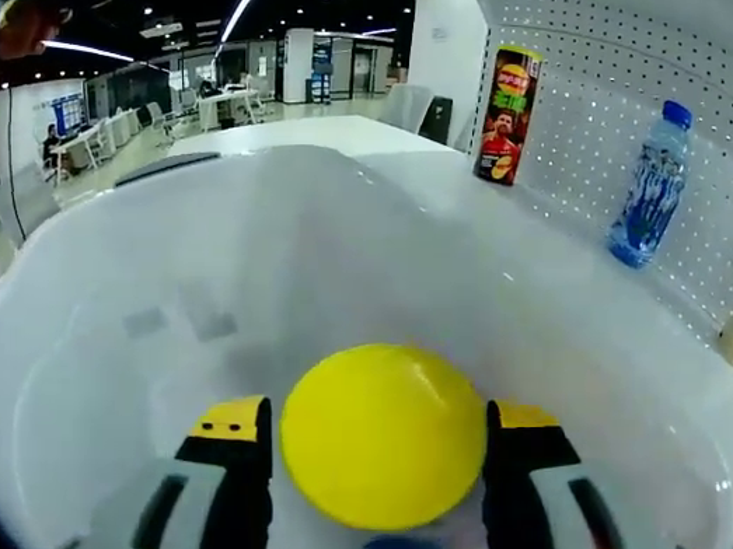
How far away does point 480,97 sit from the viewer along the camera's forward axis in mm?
481

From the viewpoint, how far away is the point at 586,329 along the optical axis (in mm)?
182

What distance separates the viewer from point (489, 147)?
36.7cm

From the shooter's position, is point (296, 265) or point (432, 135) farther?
point (432, 135)

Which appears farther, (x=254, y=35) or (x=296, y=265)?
(x=254, y=35)

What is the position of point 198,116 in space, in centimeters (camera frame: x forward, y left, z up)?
(504.4, 374.2, 339.4)

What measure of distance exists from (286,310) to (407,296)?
0.533 ft

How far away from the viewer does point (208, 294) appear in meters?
0.277

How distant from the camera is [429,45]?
2441 mm

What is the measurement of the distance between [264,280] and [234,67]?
7446mm

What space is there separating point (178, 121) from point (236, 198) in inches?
269.52

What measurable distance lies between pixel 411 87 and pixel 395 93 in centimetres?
12.9

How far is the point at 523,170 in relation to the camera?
45.0 centimetres

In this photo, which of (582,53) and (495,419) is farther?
(582,53)

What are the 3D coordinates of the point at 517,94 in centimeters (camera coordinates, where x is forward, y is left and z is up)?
(30.1, -20.0, 23.8)

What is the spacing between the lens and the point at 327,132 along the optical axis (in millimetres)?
1284

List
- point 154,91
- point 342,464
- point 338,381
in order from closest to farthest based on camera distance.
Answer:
point 342,464 < point 338,381 < point 154,91

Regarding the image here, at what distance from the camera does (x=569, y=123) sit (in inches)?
13.27

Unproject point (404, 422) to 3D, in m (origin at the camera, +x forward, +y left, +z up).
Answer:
(0.086, -0.012, -0.048)

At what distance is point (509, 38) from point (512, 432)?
1.914ft

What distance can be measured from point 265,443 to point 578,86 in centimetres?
53.5

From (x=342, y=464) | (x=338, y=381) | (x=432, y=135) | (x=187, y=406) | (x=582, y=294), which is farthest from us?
(x=432, y=135)

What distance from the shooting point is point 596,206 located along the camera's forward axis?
346 mm
